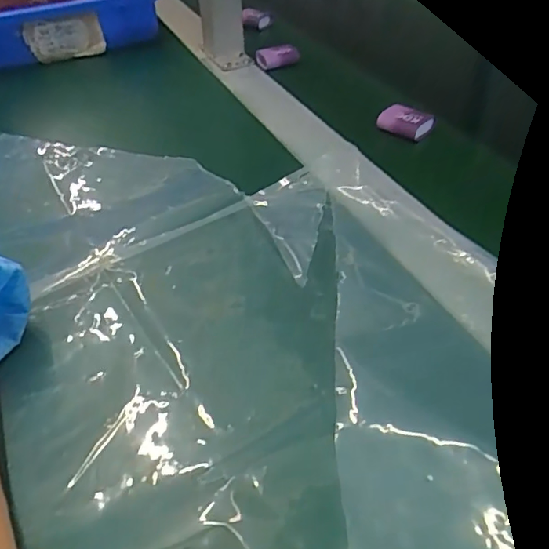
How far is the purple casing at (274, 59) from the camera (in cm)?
60.8
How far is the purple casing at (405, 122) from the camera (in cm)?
48.4
